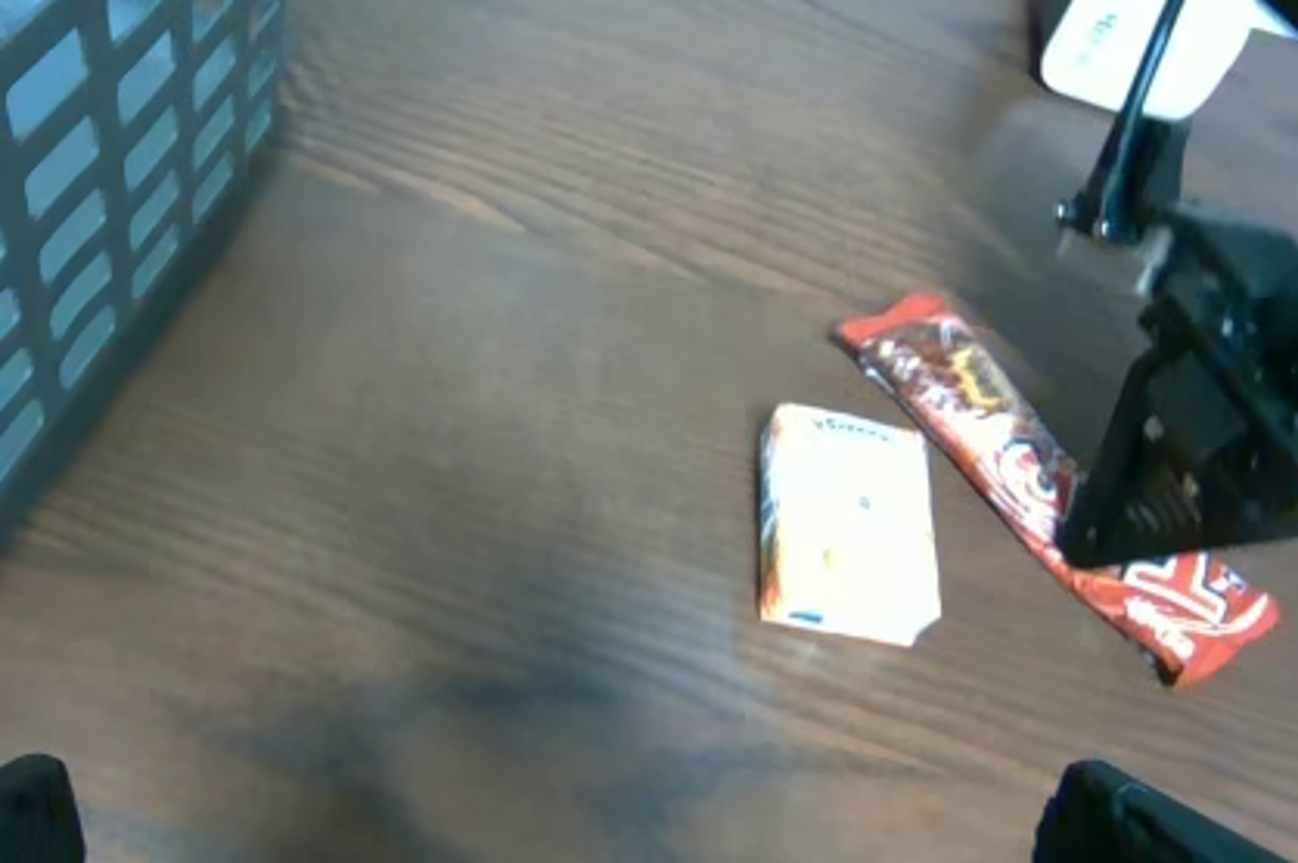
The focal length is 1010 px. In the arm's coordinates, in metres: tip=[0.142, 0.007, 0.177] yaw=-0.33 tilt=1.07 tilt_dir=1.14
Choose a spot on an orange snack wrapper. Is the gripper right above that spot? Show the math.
Orange snack wrapper: at (1178, 600)
Going straight down, the gripper lands: below the picture
Error right in the picture: about 0.250 m
Error up in the picture: about 0.133 m
Picture right, in the arm's axes = (cos(yaw), sin(yaw)) = (cos(-0.33), sin(-0.33)) = (0.946, -0.324)
Picture up, in the arm's axes = (-sin(yaw), cos(yaw)) = (0.324, 0.946)
Move = error right * picture right + error up * picture up = 0.250 * (0.946, -0.324) + 0.133 * (0.324, 0.946) = (0.280, 0.045) m
New position = tip + move = (0.142, 0.007) + (0.280, 0.045) = (0.422, 0.052) m
Distance to move = sqrt(0.280^2 + 0.045^2) = 0.284 m
Lined up (within 0.02 m)? 0.284 >= 0.02, so no
